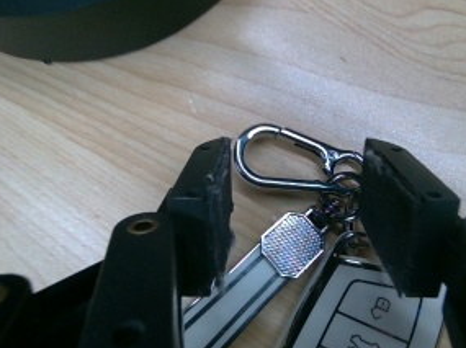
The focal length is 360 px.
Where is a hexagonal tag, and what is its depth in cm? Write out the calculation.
Pixel: (291, 244)
Opposite edges: (271, 264), (312, 223)
Size in the image = √((312 − 271)² + (264 − 223)²) = 58 px
Physical size ≈ 1.7 cm
Distance = focal length × physical size / size in the image = 360 × 1.7 / 58 = 10.6 cm
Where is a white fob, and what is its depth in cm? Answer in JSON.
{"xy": [367, 309], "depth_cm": 10.1}
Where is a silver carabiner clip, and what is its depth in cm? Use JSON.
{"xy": [286, 133], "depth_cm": 12.3}
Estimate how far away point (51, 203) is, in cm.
12.1
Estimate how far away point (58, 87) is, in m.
0.130
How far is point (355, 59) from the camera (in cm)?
13.0
